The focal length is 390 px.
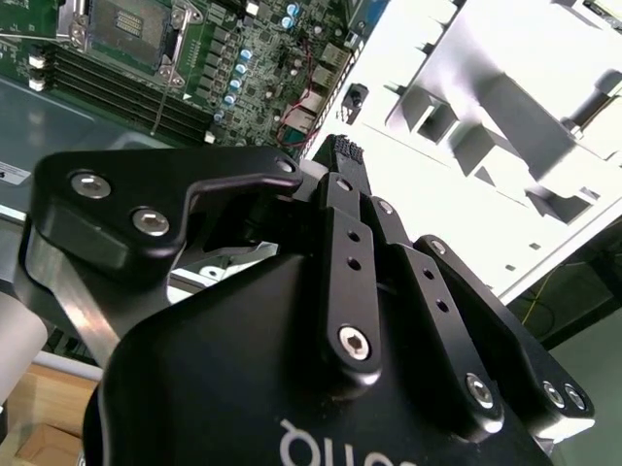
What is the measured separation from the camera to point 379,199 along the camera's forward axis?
0.461ft

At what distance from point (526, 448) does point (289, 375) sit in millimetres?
56

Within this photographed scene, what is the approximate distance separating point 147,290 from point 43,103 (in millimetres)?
347

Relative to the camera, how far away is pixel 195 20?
0.296m

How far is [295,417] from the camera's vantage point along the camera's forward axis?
0.061 m

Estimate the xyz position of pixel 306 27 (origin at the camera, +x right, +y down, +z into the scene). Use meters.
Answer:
(-0.002, -0.157, 0.295)

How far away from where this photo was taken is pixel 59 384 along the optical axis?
0.976 m

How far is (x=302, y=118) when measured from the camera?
12.28 inches

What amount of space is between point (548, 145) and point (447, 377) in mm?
217

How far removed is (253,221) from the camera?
0.113m

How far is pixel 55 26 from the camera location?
30.4cm

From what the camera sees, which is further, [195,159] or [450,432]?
[195,159]

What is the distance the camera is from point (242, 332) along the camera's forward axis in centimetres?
6.9

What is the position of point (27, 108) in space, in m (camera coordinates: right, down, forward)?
(-0.235, -0.103, 0.318)

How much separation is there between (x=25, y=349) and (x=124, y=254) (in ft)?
1.437

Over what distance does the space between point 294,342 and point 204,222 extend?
43 mm

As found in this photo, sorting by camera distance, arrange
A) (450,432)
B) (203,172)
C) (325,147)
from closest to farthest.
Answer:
1. (450,432)
2. (203,172)
3. (325,147)

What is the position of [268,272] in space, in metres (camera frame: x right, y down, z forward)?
(-0.009, 0.009, 0.085)

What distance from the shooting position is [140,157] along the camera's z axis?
8.8 cm

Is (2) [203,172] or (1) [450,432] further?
(2) [203,172]

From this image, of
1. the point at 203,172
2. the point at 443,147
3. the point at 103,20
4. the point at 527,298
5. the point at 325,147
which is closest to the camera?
the point at 203,172

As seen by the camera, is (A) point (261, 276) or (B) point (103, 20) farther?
(B) point (103, 20)

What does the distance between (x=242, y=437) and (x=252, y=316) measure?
0.023 meters
